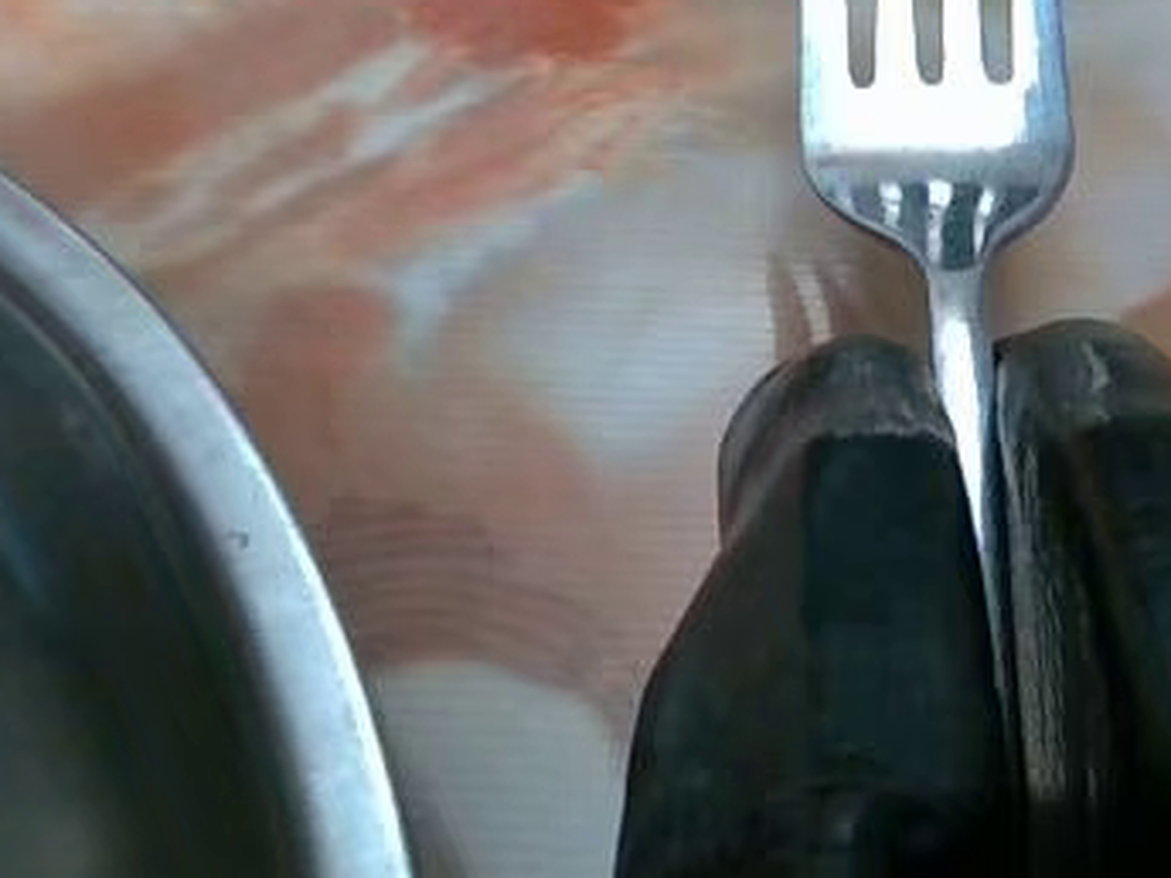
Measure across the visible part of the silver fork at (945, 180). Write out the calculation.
Real size ≈ 2.3 cm
Edges: (811, 180), (1063, 180)
Size in pixels = 1063 - 811 = 252 px
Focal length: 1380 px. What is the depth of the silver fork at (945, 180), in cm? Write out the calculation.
Depth = focal length * real size / size in pixels = 1380 * 2.3 / 252 = 12.6 cm
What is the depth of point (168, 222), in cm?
13.5
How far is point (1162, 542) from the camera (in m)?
0.069
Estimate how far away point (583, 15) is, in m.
0.157
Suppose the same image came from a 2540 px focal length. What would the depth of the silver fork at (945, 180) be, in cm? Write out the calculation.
Depth = focal length * real size / size in pixels = 2540 * 2.3 / 252 = 23.2 cm
